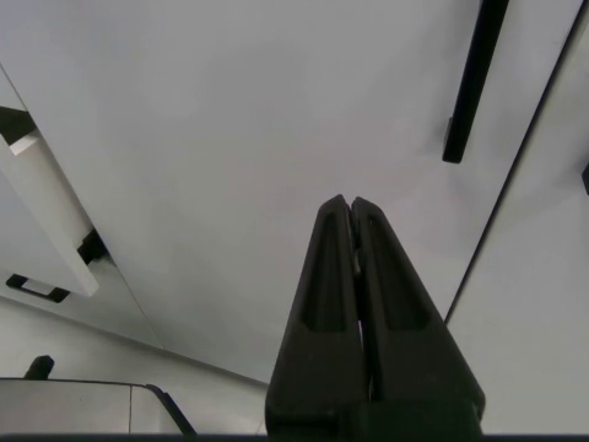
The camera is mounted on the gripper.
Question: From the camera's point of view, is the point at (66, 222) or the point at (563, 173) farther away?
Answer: point at (66, 222)

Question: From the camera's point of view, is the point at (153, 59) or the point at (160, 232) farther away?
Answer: point at (160, 232)

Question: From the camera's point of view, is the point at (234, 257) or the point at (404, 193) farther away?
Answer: point at (234, 257)

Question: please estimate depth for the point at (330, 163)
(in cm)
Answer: 28.2

